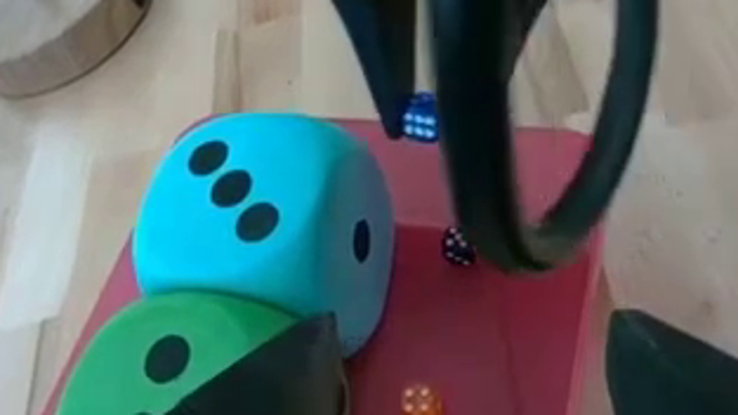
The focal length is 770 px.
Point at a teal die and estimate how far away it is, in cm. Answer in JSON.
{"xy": [267, 220], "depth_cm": 27.5}
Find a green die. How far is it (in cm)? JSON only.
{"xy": [178, 336], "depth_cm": 25.8}
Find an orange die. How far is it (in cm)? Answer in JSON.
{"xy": [418, 399], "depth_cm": 29.9}
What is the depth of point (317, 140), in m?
0.294
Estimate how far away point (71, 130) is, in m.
0.459
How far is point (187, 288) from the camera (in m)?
0.274
